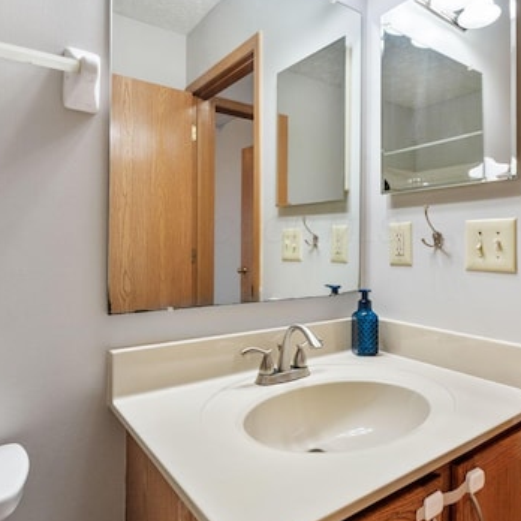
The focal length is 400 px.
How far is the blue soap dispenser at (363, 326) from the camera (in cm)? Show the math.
Edge pixels: (364, 288), (365, 356)
Physical span ≈ 19.3 cm
Span in the image = √((365 - 364)² + (356 - 288)²) = 68 px
Distance from the camera = focal length · physical span / span in the image = 400 · 19.3 / 68 = 113.5 cm
